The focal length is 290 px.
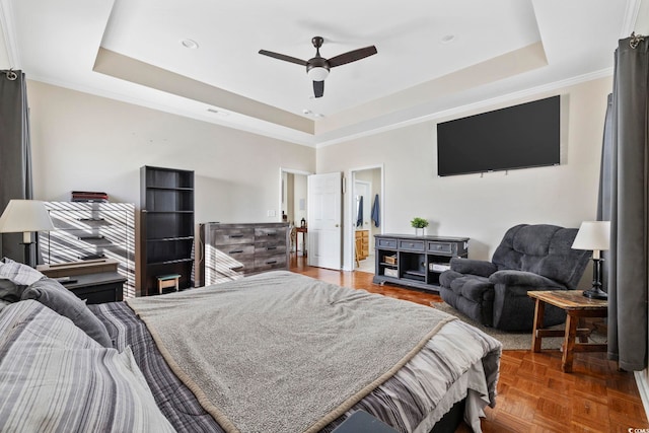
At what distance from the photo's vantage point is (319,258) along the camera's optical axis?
635cm

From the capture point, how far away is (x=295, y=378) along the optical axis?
3.34 feet

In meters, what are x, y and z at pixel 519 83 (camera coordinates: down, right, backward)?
(-1.62, 2.38, -3.50)

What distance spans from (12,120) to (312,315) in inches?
113

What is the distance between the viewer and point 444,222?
14.9 ft

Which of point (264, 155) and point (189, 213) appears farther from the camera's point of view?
point (264, 155)

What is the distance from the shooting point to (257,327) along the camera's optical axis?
1459mm

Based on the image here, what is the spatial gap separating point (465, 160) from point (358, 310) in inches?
136

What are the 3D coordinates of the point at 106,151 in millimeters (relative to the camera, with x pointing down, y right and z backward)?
(-862, -2890, -3820)

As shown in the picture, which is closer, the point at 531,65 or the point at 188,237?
the point at 531,65

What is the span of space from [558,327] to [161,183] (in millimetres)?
5257

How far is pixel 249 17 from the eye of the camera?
271cm

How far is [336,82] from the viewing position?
157 inches

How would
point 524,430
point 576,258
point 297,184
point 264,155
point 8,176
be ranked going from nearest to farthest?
point 524,430, point 8,176, point 576,258, point 264,155, point 297,184

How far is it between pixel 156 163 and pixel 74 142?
932 millimetres

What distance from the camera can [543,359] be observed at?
2342mm

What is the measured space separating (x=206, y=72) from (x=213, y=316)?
3.40m

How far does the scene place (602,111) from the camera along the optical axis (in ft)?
10.7

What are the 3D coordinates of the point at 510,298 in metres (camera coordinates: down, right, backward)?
(0.78, 1.76, -2.72)

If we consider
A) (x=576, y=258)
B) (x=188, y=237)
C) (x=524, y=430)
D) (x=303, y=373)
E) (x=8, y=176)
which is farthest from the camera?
(x=188, y=237)

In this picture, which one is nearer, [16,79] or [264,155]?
[16,79]

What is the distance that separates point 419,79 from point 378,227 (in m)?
5.03

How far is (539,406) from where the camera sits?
1.78 m
